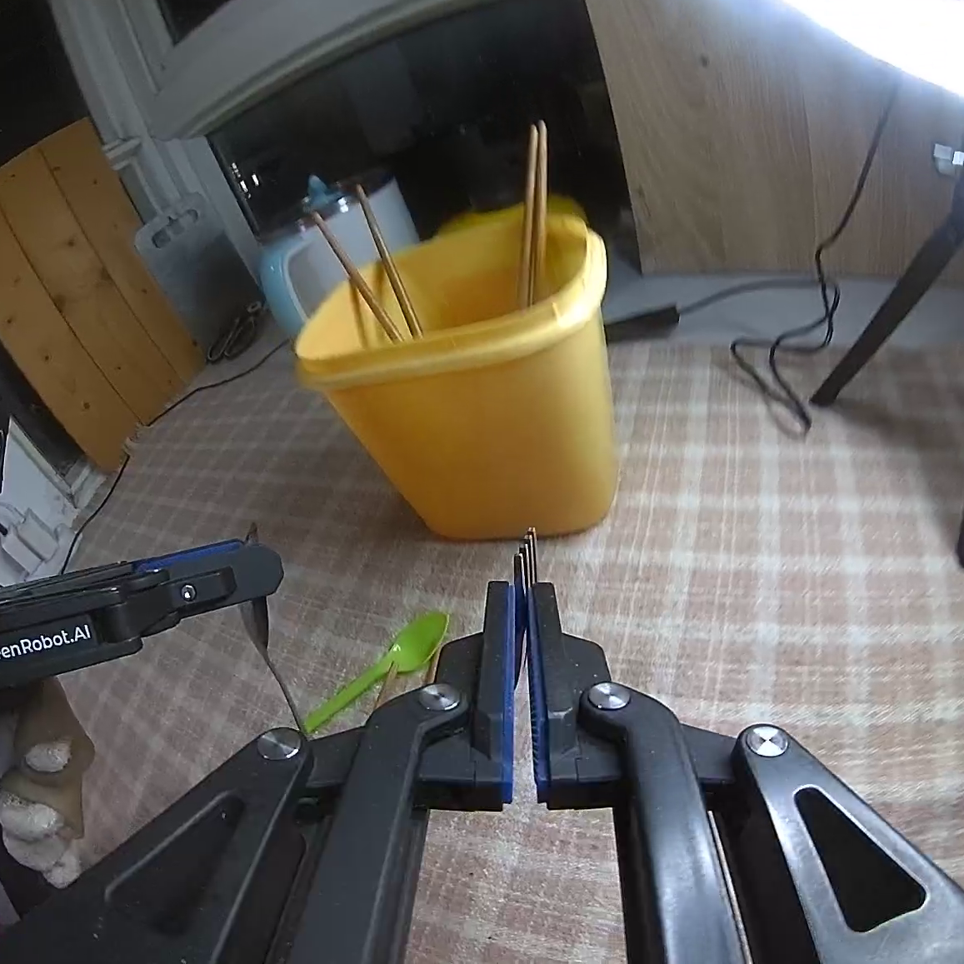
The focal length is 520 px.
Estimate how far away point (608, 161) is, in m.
0.50
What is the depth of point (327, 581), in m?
0.31
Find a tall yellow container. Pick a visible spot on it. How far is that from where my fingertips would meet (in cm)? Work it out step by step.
Where the fingertips would meet: pixel (514, 602), depth ≈ 12.9 cm
Tall yellow container: pixel (485, 420), depth ≈ 21.6 cm
Ahead = object depth − fingertip depth = 21.6 − 12.9 = 8.7 cm
Right of the fingertips ≈ -1.2 cm
Down from the fingertips ≈ -5.4 cm
Straight-line distance = √(ahead² + right² + down²) = √(8.7² + (-1.2)² + (-5.4)²) = 10.3 cm
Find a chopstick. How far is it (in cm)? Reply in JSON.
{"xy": [402, 296], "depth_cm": 27.2}
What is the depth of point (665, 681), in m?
0.21
